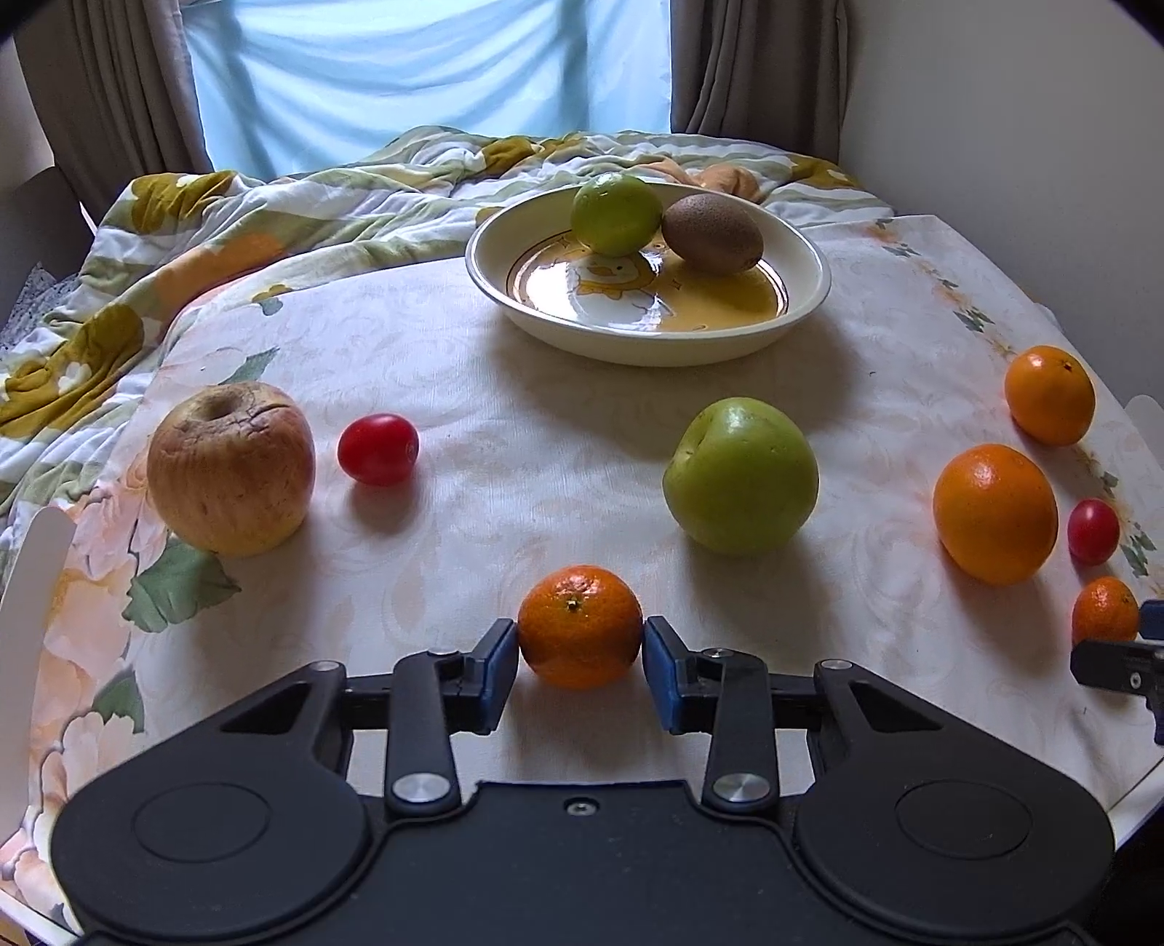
If the brown kiwi and the orange at (996, 514) exchange spots in this image, where does the brown kiwi sit relative to the orange at (996, 514), right or left?
Right

After rotating the photo 90 degrees counterclockwise, is the orange at (996, 514) lower or higher than the brown kiwi?
Higher

